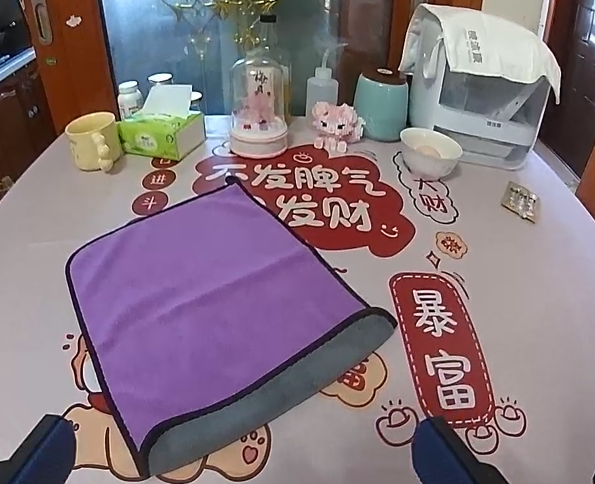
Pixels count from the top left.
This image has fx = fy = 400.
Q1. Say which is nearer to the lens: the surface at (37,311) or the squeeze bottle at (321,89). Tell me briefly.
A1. The surface at (37,311), by the look of it.

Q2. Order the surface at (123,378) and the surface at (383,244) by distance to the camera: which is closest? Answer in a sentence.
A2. It's the surface at (123,378).

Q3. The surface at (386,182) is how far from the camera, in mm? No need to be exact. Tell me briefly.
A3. 678 mm from the camera.

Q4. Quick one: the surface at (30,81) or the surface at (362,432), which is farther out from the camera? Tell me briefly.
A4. Farther: the surface at (30,81)

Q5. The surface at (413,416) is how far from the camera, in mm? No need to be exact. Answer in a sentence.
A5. The camera is 357 mm from the surface at (413,416).

